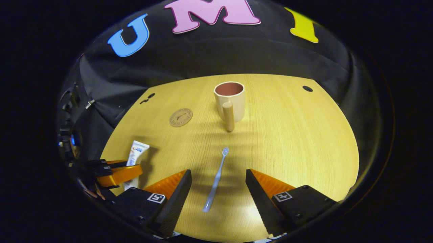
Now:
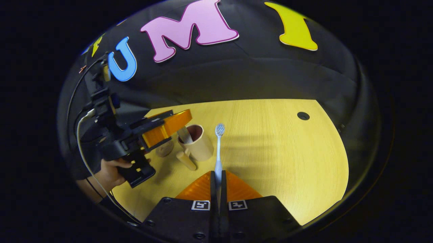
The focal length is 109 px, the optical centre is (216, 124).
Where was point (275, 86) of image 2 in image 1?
[282, 65]
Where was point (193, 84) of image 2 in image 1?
[208, 57]
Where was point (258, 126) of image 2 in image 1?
[275, 93]
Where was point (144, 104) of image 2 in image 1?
[143, 82]
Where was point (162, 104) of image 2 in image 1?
[164, 80]
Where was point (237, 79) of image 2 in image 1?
[252, 55]
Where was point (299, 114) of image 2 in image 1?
[304, 87]
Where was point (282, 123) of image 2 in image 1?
[293, 92]
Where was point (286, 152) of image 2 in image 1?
[304, 112]
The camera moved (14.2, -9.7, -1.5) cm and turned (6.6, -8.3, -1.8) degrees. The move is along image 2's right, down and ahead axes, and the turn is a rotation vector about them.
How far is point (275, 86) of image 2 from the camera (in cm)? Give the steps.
Same point in image 1: (282, 65)
Lens distortion: too large to triangulate
Depth by eye ~ 39.2 cm
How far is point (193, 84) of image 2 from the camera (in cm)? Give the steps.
Same point in image 1: (208, 57)
Lens distortion: too large to triangulate
Depth by eye ~ 47.3 cm
